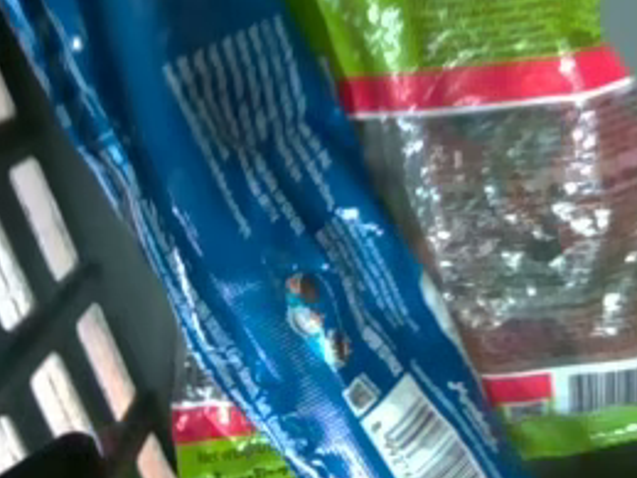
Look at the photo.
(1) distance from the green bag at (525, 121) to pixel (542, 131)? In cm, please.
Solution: 0.4 centimetres.
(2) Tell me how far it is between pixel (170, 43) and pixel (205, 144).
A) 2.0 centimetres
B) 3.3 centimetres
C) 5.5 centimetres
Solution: A
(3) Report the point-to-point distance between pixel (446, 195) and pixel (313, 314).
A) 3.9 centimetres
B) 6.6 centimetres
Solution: A
